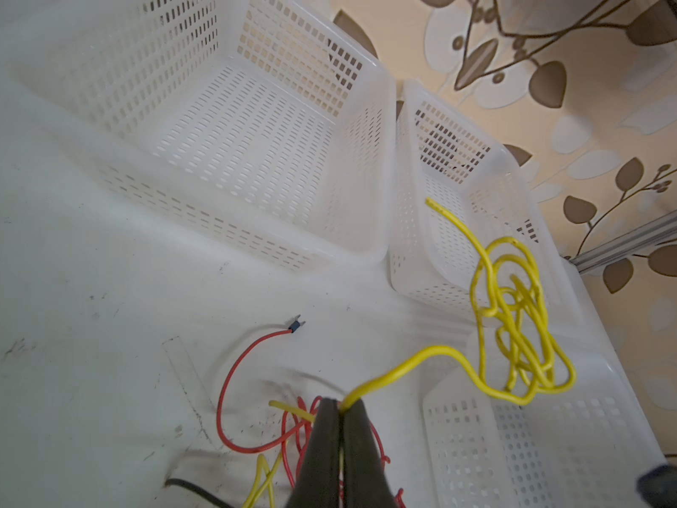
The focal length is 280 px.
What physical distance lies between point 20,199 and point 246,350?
0.198 m

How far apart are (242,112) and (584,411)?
0.554 metres

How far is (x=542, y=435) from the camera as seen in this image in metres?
0.361

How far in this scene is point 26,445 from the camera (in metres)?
0.162

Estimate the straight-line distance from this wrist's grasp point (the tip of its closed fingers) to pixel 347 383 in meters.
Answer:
0.190

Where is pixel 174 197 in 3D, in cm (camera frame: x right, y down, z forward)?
(-11.6, -3.7, 20.2)

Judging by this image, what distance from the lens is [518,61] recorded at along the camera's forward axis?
1.391 ft

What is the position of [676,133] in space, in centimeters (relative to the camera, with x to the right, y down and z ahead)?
(59.3, -19.6, 48.6)

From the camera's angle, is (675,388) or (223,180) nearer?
(223,180)

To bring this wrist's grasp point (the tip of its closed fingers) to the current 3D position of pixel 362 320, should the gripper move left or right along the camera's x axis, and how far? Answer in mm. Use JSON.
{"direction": "right", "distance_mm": 27}

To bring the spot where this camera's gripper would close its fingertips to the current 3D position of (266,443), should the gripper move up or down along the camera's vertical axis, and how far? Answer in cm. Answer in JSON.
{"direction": "down", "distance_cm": 8.5}

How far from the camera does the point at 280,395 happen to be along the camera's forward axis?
9.40 inches

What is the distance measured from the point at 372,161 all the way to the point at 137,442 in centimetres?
29.5

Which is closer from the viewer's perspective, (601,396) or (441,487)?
(441,487)

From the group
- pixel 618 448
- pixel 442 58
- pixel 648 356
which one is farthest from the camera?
pixel 648 356

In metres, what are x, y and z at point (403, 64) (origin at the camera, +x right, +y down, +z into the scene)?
(0.102, -0.275, 0.439)

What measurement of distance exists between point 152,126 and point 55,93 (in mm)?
107

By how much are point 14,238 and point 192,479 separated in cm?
20.0

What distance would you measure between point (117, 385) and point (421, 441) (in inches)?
10.41

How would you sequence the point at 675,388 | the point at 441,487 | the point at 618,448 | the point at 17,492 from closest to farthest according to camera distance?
1. the point at 17,492
2. the point at 441,487
3. the point at 618,448
4. the point at 675,388

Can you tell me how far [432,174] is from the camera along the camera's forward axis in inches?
21.34

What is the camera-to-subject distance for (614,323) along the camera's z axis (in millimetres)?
668

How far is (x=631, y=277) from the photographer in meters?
0.666

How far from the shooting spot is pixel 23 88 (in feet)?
0.489

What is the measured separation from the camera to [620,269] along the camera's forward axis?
27.22 inches

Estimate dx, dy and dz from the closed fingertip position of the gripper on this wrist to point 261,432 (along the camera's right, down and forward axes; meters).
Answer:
(-0.060, 0.079, 0.126)

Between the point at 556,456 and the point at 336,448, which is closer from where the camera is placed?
the point at 336,448
